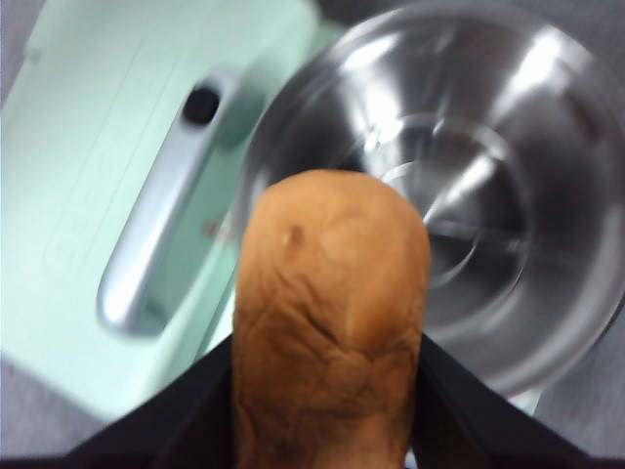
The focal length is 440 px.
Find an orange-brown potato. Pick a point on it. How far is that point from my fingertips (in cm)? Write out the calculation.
Where the fingertips would meet: at (323, 338), depth ≈ 12.3 cm
Orange-brown potato: at (333, 280), depth ≈ 8.8 cm
Forward = object depth - fingertip depth = 8.8 - 12.3 = -3.5 cm
Right of the fingertips ≈ 0.2 cm
Down from the fingertips ≈ -2.0 cm
Straight-line distance = √(forward² + right² + down²) = √((-3.5)² + 0.2² + (-2.0)²) = 4.0 cm
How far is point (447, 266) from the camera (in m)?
0.221
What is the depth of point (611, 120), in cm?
16.0
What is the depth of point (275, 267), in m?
0.091
